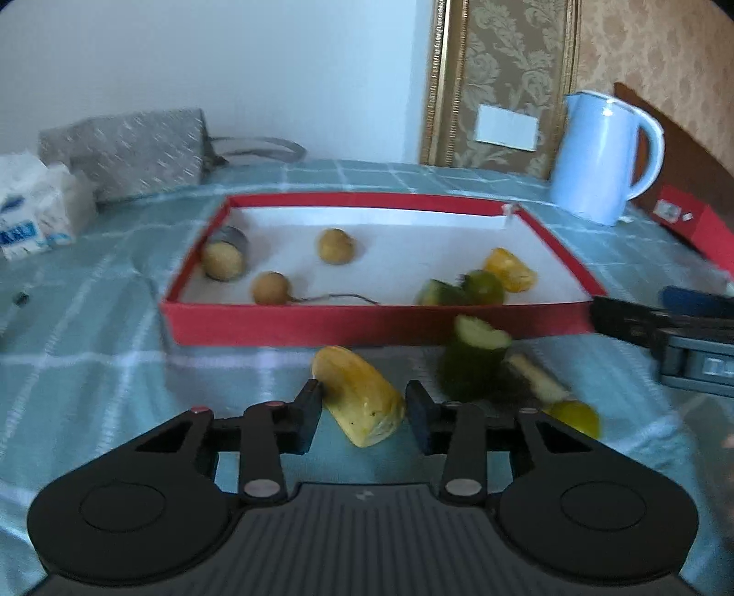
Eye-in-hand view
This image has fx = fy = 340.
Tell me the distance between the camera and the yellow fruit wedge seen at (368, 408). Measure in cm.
12.9 cm
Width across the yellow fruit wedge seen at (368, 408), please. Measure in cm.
2.6 cm
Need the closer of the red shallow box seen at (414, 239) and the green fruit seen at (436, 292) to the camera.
the green fruit
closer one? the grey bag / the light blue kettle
the grey bag
